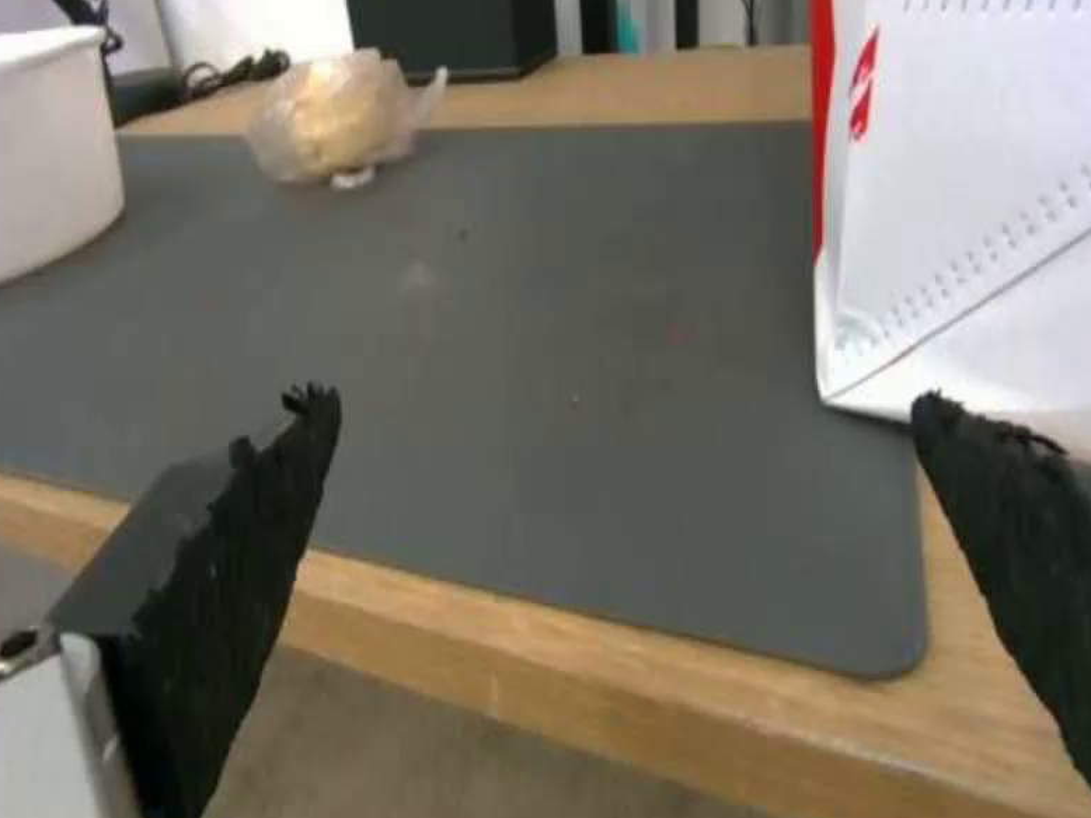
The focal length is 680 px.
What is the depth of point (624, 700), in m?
0.17
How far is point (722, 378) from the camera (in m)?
0.28
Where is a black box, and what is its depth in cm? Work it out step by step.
Location: (469, 10)
Edges: (352, 31), (554, 5)
Apparent size = sqrt((554 - 352)**2 + (31 - 5)**2) = 204 px
Physical size ~ 22.9 cm
Depth = focal length * physical size / apparent size = 680 * 22.9 / 204 = 76.3 cm
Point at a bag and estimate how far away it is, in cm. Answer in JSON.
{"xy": [1025, 66], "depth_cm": 17.3}
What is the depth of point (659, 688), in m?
0.17
